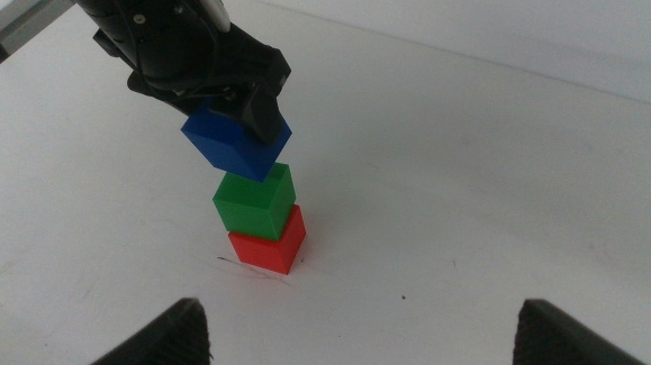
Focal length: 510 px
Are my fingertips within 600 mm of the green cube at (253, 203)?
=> yes
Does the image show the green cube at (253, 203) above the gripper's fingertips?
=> yes
